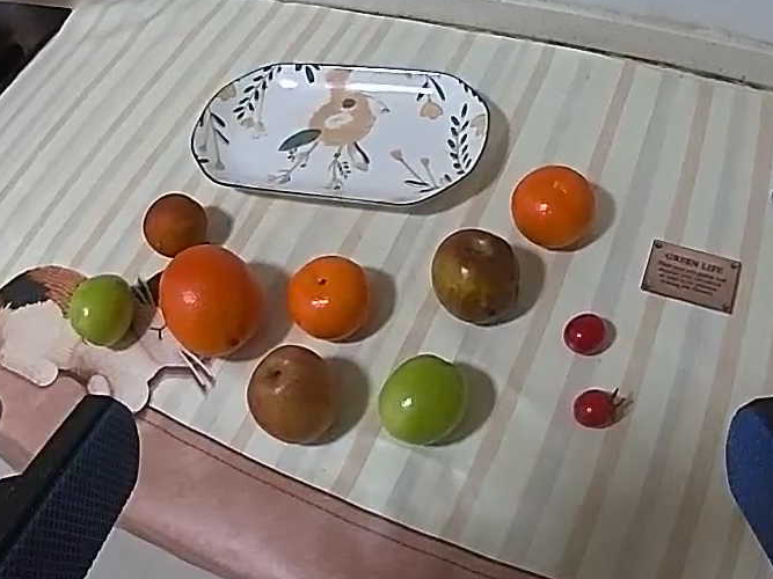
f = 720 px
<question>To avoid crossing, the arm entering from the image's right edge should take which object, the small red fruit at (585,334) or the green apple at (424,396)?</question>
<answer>The small red fruit.</answer>
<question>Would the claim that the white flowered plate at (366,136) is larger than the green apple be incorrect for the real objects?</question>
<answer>No.</answer>
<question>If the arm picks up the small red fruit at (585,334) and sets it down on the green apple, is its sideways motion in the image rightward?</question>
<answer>No.</answer>
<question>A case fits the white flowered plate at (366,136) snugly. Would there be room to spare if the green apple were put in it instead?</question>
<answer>Yes.</answer>
